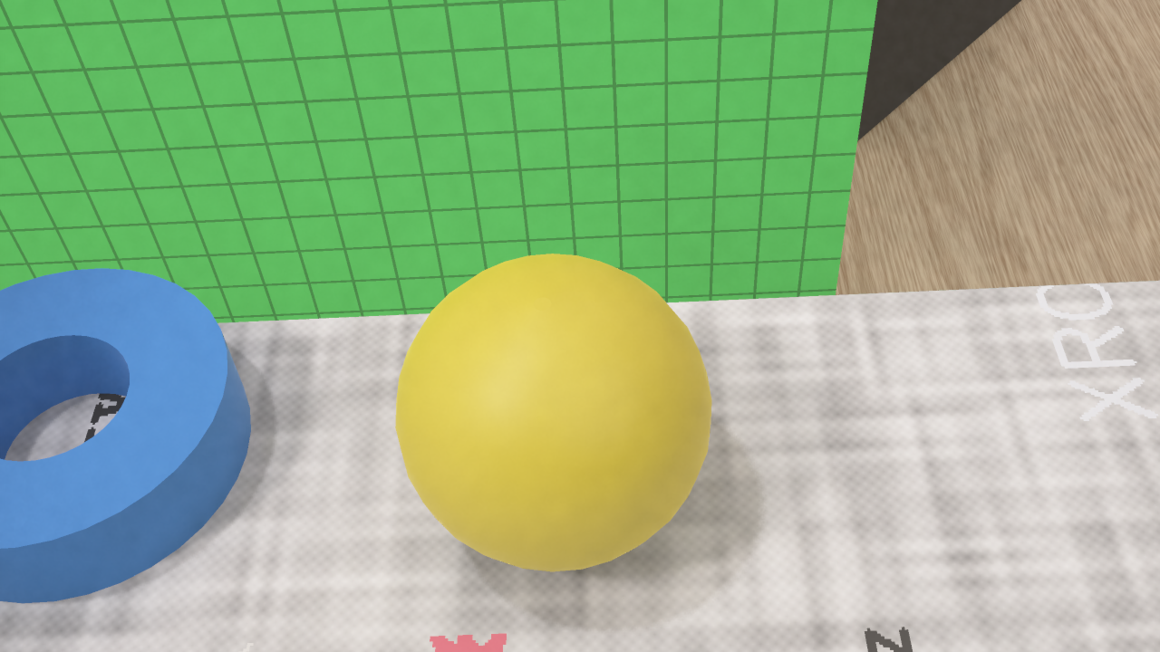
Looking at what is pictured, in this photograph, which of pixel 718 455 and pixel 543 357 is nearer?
pixel 543 357

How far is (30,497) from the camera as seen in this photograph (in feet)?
0.761

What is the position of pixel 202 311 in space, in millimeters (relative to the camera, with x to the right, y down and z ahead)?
(-79, -3, 262)

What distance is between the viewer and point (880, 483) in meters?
0.247

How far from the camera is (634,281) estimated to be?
0.719ft

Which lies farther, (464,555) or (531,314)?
(464,555)

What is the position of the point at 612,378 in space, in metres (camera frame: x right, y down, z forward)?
(0.005, 0.008, 0.202)

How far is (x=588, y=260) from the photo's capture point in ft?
0.727

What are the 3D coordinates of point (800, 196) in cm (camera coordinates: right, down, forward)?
(12.8, -7.5, 73.0)

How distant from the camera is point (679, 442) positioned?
0.209 metres

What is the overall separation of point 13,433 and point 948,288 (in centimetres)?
125.2

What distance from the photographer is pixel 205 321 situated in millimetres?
260

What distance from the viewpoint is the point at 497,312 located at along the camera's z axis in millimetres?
207

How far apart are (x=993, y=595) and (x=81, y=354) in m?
0.188

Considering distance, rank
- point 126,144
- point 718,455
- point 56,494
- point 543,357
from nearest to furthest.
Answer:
point 543,357 → point 56,494 → point 718,455 → point 126,144

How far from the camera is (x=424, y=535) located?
0.245 metres

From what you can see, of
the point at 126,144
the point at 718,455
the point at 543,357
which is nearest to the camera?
the point at 543,357

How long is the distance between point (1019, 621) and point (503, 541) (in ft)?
0.310

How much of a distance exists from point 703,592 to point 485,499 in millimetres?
52

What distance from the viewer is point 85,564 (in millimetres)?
233

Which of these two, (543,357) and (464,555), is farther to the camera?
(464,555)

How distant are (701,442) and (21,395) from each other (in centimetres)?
14.6

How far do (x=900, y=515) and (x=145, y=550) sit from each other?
144mm
